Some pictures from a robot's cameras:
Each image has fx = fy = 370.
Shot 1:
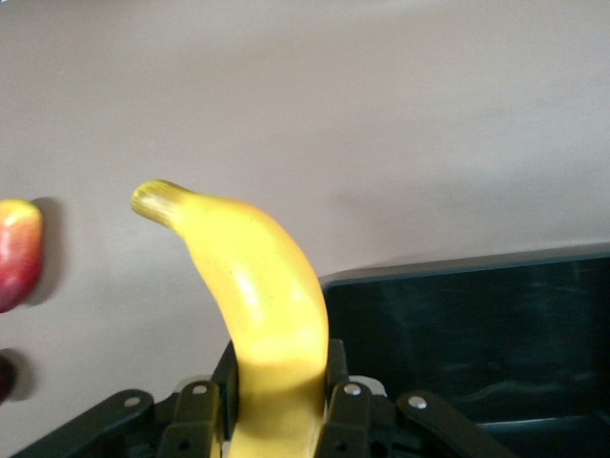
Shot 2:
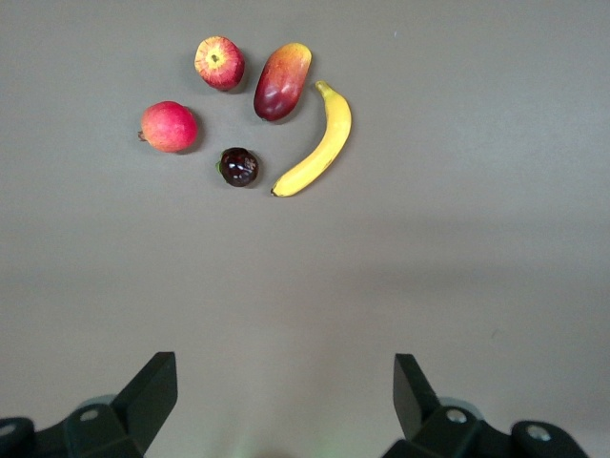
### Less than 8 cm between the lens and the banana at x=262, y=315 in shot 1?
No.

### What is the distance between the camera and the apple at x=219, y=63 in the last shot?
52.4 cm.

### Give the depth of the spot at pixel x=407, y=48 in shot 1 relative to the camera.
35.9 cm.

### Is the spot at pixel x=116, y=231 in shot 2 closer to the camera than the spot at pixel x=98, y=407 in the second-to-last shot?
No.

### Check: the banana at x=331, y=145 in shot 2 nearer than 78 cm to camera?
Yes.

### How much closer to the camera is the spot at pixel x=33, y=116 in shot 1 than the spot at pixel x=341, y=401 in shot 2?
27.7 cm.

